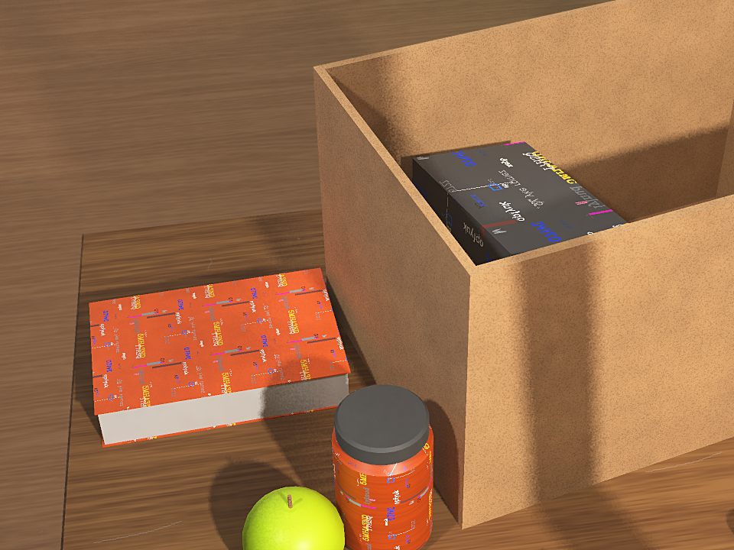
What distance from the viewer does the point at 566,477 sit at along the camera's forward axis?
2.723 feet

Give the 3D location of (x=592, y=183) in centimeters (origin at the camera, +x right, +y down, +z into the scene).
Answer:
(19.2, -7.8, 103.6)

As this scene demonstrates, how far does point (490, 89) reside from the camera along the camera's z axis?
93.6 centimetres

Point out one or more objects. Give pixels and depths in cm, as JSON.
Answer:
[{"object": "book", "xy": [215, 357], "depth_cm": 91.0}]

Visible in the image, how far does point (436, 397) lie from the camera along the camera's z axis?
31.39 inches

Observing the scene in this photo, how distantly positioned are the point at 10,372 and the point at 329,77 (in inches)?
45.64

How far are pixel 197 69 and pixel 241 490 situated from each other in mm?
1832

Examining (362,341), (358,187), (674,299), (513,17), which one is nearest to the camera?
(674,299)

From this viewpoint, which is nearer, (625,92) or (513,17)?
(625,92)

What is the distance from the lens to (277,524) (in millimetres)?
754

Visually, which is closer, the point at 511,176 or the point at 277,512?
the point at 277,512

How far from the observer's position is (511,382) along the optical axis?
0.750 meters

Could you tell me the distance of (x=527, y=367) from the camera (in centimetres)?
74.7

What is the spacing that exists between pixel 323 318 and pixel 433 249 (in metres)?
0.231

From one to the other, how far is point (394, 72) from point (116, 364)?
0.298 metres

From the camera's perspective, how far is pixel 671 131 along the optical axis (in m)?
1.035

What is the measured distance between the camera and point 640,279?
73.8 cm

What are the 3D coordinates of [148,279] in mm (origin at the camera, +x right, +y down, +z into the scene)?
(-186, 4, 1039)
